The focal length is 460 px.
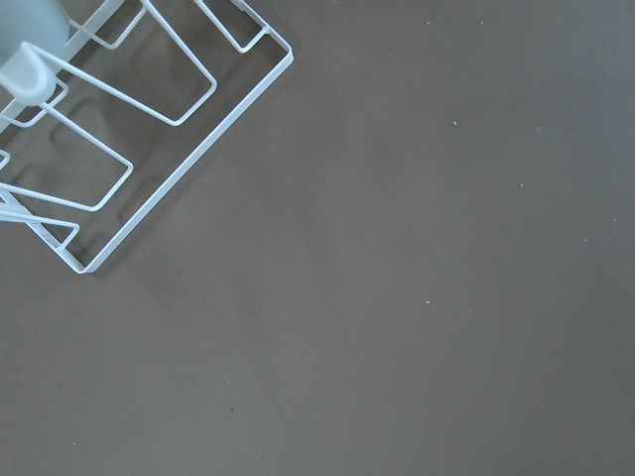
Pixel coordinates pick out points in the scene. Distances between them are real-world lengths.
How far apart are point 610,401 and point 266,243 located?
0.27m

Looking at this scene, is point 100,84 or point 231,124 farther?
point 231,124

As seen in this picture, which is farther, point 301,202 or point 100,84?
point 301,202

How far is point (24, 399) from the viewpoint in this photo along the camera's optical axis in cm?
35.0

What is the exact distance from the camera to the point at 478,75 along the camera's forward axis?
339 millimetres

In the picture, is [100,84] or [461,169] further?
[461,169]

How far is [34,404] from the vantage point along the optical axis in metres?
0.35

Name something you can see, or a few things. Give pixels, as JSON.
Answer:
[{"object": "wire rack", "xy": [150, 119]}]

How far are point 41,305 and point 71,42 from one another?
201mm

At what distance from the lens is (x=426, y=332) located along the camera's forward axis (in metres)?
0.34

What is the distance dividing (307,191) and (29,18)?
0.641ft

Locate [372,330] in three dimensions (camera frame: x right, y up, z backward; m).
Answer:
(0.040, -0.066, -0.338)

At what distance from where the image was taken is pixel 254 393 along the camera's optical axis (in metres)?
0.34

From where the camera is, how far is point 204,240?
34.6cm

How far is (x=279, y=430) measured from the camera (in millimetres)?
340

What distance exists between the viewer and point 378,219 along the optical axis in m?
0.34

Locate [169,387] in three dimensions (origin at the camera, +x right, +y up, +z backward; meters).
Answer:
(-0.111, -0.110, -0.345)

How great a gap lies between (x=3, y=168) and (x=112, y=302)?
0.14 metres
